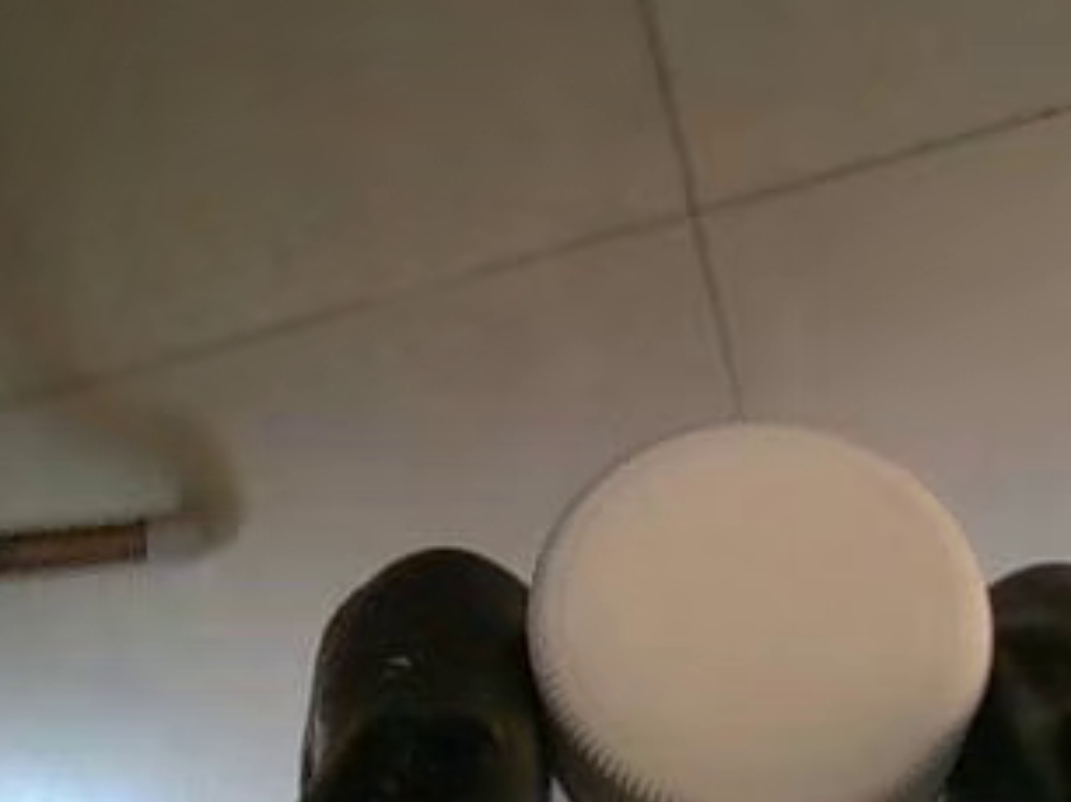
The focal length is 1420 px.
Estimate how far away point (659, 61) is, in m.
0.637
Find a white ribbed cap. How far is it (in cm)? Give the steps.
Pixel: (757, 614)
Endpoints: (536, 571), (954, 752)
Size in the image = sqrt((954 - 536)^2 + (752 - 571)^2) = 456 px
Real size ≈ 2.7 cm
Distance = focal length * real size / size in the image = 1420 * 2.7 / 456 = 8.4 cm
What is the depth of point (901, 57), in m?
0.610
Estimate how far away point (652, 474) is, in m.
0.090
